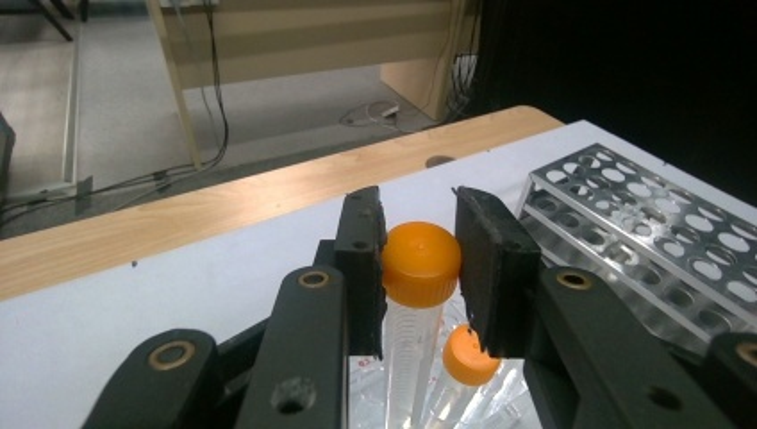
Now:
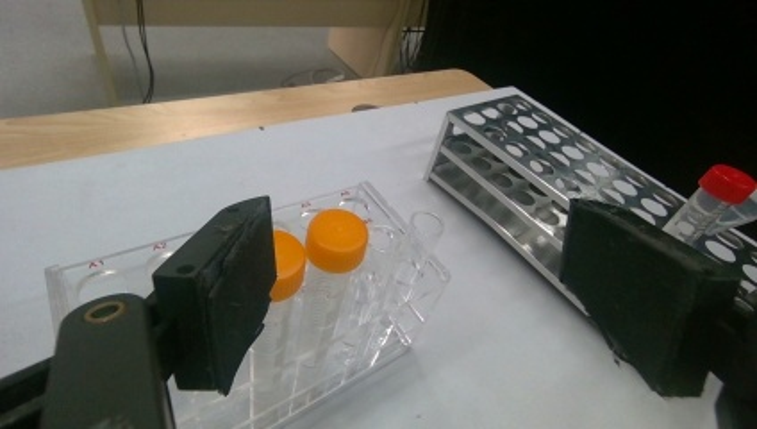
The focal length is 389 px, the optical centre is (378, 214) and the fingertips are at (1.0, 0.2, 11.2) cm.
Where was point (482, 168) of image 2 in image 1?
[569, 225]
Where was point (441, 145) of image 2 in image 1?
[525, 203]
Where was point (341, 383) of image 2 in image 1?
out of view
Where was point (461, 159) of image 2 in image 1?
[545, 216]
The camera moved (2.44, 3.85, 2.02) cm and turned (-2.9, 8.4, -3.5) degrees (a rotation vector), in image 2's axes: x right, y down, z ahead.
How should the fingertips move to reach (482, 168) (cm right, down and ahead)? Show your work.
Same point in image 1: (569, 225)
Lens distortion: small
With the camera's turn undone = (569, 225) rotated by (2.9, -8.4, 3.5) degrees = (502, 215)
Parallax in y = 215 − 168 = 47 px
Pixels from centre = 215 − 214 = 1 px
Depth = (focal length × move down − pixels from centre × move ahead) / parallax = (389 × 3.85 − 1 × 2.02) / 47 = (1497.65 − 2.02) / 47 = 1495.63 / 47 = 31.8 cm
Right of the camera = (x − centre x) × depth / focal length = (482 − 378) × 31.8 / 389 = 8.5 cm
Down from the camera = (y − centre y) × depth / focal length = (168 − 214) × 31.8 / 389 = -3.8 cm
Offset = (right, down, depth) − fingertips = (8.5, -3.8, 31.8) − (1.0, 0.2, 11.2) = (7.5, -4.0, 20.6) cm
Would the fingertips close on that exact spot? no
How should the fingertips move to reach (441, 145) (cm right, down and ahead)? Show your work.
Same point in image 1: (525, 203)
Lens distortion: small
With the camera's turn undone = (525, 203) rotated by (2.9, -8.4, 3.5) degrees = (464, 191)
Parallax in y = 191 − 145 = 46 px
Pixels from centre = 191 − 214 = -23 px
Depth = (focal length × move down − pixels from centre × move ahead) / parallax = (389 × 3.85 − (-23) × 2.02) / 46 = (1497.65 − (-46.46)) / 46 = 1544.11 / 46 = 33.6 cm
Right of the camera = (x − centre x) × depth / focal length = (441 − 378) × 33.6 / 389 = 5.4 cm
Down from the camera = (y − centre y) × depth / focal length = (145 − 214) × 33.6 / 389 = -6.0 cm
Offset = (right, down, depth) − fingertips = (5.4, -6.0, 33.6) − (1.0, 0.2, 11.2) = (4.4, -6.2, 22.4) cm
Would the fingertips close on that exact spot? no
